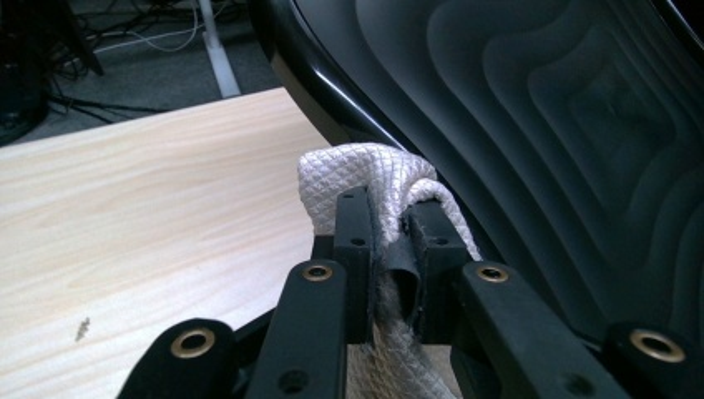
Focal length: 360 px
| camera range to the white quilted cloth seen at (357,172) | 11.1 cm |
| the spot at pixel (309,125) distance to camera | 39.7 cm |
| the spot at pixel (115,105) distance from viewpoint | 130.8 cm |
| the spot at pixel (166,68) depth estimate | 146.6 cm |
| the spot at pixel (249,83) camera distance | 144.1 cm |
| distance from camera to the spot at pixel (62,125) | 122.6 cm |
